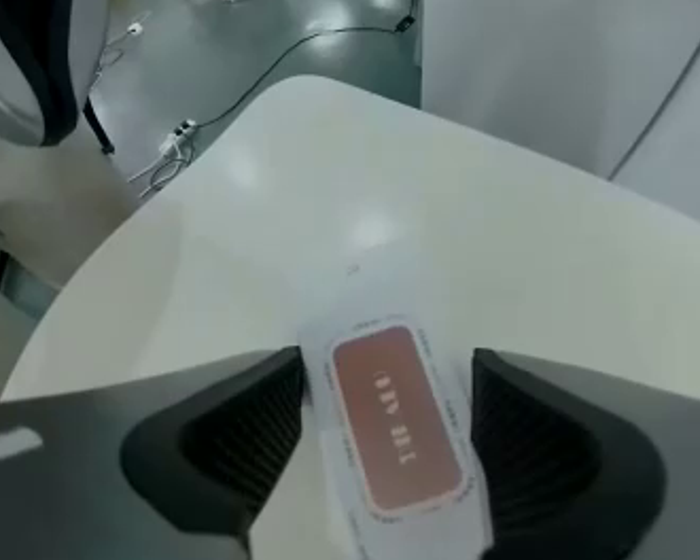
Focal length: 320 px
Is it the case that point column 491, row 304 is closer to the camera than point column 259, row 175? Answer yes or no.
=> yes
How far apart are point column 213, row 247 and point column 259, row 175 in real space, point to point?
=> 4.5 centimeters
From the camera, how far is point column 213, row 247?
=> 15.1 centimeters
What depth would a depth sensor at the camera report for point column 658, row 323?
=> 10.2 centimeters
